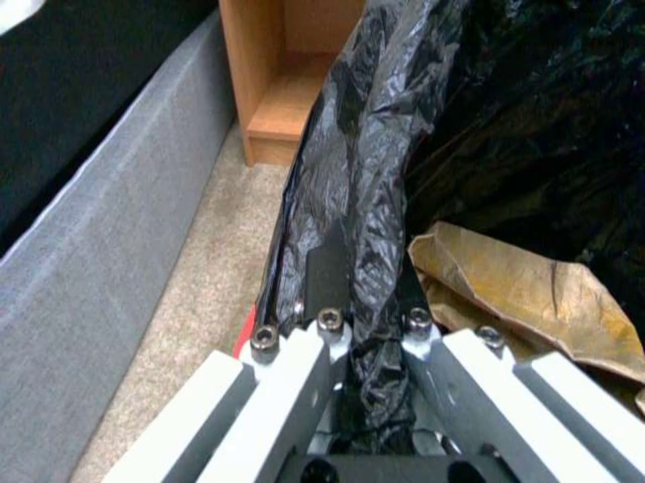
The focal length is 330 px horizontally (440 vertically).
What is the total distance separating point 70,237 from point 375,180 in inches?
14.75

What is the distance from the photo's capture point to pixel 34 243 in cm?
32.9

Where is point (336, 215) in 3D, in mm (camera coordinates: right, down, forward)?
(5, -7, 122)

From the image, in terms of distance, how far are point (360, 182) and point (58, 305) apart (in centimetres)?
37.3

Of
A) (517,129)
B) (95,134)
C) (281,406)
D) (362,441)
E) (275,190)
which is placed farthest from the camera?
(275,190)

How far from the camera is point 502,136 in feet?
0.63

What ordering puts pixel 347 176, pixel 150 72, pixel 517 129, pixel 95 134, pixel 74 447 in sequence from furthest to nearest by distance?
1. pixel 150 72
2. pixel 95 134
3. pixel 74 447
4. pixel 517 129
5. pixel 347 176

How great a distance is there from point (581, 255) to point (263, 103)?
61.1 centimetres

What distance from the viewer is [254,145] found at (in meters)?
0.67

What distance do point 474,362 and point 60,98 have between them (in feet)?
1.51

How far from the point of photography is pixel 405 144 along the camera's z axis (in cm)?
10.3

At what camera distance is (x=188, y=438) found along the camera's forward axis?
0.207 feet

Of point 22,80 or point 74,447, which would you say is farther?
point 74,447

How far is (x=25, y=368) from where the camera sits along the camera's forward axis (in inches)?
12.04

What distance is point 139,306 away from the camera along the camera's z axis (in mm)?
452

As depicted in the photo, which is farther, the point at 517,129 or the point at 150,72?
the point at 150,72

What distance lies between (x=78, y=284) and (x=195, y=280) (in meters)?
0.18

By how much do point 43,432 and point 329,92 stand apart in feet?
1.30

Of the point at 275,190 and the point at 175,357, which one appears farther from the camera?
the point at 275,190

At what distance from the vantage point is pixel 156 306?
1.610 ft

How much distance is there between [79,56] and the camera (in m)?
0.38

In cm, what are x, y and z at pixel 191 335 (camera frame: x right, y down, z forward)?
(-19.1, 10.3, 47.4)

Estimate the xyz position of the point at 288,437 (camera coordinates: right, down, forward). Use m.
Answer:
(-0.007, 0.031, 0.068)
